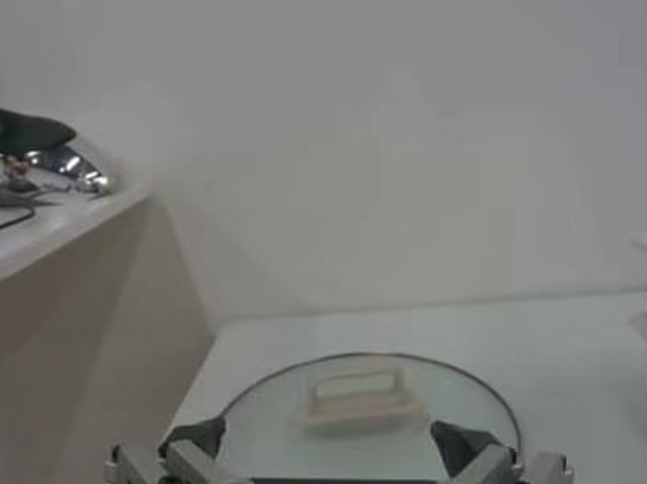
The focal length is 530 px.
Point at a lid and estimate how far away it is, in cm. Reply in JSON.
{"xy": [334, 417], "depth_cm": 47.1}
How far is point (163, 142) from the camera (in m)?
0.680
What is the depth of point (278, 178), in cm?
68.4
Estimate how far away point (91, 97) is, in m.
0.667
